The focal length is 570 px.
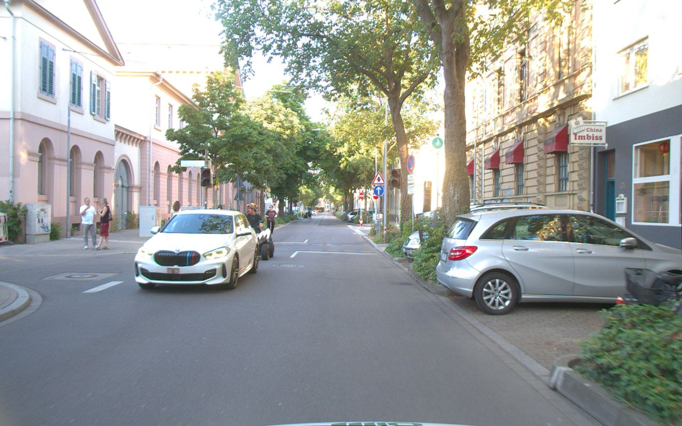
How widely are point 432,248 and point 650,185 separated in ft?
27.4

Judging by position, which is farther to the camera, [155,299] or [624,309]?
[155,299]

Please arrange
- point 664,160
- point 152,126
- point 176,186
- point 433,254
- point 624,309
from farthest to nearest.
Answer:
point 176,186, point 152,126, point 664,160, point 433,254, point 624,309

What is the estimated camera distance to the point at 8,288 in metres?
10.3

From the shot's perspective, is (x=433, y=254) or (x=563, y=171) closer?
(x=433, y=254)

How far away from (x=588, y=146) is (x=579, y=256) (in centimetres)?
1141

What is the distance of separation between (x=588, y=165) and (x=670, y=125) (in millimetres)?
4315

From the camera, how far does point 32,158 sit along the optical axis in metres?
21.9

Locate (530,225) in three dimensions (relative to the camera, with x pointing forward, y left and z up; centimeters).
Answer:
(895, -286, -24)

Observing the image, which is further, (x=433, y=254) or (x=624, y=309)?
(x=433, y=254)

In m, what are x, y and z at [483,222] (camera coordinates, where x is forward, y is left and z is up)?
(9.00, -2.15, -0.19)

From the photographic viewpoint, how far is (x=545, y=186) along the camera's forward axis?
22.8 metres

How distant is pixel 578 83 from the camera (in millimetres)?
19925

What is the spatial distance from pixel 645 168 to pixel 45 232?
21122 mm

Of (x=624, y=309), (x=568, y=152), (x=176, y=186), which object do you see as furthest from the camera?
(x=176, y=186)

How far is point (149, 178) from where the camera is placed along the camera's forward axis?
119 ft

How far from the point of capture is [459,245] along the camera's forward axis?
349 inches

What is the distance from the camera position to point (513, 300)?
8.74 m

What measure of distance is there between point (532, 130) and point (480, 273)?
56.5ft

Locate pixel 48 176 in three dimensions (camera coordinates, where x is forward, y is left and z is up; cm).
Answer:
(2370, 1232, 129)

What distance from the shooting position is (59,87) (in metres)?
24.1

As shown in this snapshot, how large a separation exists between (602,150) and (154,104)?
28.4 metres

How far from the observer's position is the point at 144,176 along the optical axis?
35.9m
